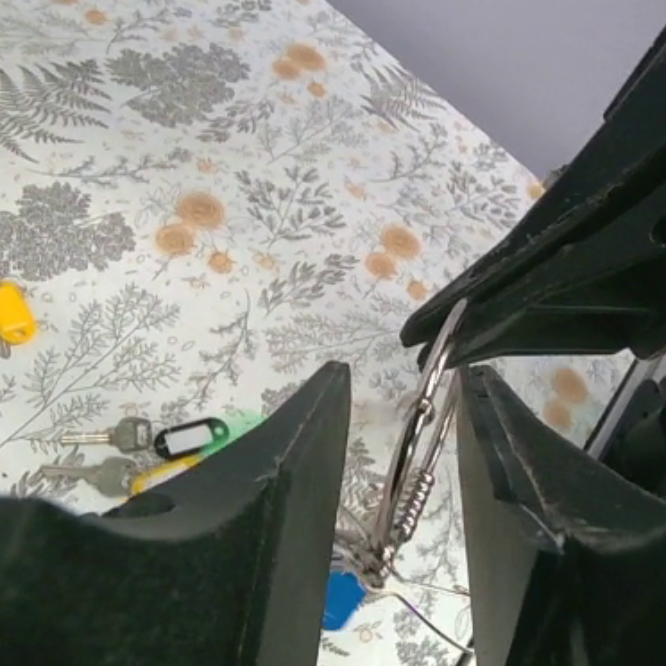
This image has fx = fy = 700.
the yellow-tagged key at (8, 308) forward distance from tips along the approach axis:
20 centimeters
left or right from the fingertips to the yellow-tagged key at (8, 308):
Left
